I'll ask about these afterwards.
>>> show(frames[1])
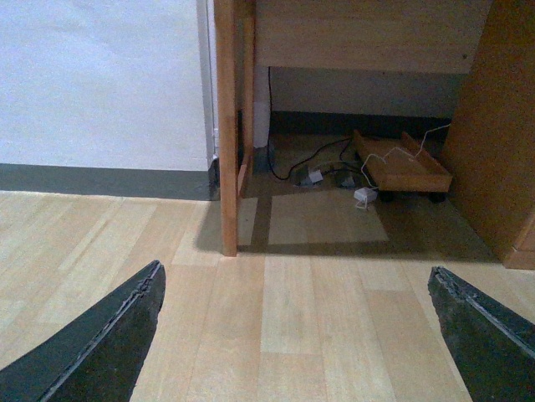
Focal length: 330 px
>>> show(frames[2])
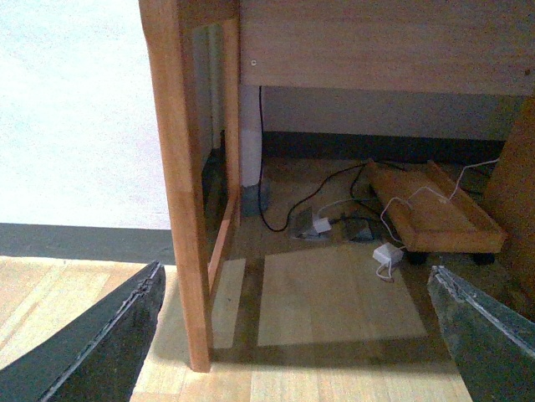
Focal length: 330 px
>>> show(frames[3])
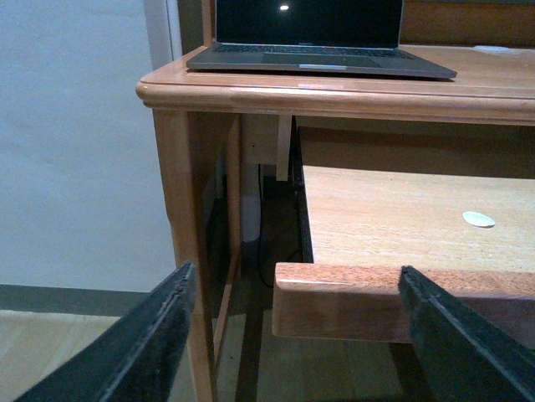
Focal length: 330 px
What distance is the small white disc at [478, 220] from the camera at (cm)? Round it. 27 centimeters
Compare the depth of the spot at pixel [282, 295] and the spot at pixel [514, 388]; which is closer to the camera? the spot at pixel [514, 388]
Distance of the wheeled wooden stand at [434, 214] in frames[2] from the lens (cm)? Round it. 95 centimeters
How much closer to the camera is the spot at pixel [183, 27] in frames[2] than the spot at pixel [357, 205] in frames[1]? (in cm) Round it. 77 centimeters
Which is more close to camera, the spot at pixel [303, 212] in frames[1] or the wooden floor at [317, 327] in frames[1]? the wooden floor at [317, 327] in frames[1]
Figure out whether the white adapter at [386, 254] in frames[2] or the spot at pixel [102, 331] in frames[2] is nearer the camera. the spot at pixel [102, 331] in frames[2]
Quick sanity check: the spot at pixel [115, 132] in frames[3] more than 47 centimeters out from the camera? yes
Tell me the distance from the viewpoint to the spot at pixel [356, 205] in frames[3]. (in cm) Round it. 29 centimeters
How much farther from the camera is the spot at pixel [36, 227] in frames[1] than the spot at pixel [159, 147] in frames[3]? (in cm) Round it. 61 centimeters
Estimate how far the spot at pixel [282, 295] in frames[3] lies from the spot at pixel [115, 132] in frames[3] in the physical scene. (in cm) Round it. 59 centimeters
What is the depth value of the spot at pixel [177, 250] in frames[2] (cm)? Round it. 45 centimeters
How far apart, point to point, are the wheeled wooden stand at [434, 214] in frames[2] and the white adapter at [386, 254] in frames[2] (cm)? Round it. 19 centimeters
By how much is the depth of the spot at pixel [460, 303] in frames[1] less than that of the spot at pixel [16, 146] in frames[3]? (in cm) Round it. 58 centimeters
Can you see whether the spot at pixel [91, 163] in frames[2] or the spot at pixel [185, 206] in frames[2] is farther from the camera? the spot at pixel [91, 163] in frames[2]
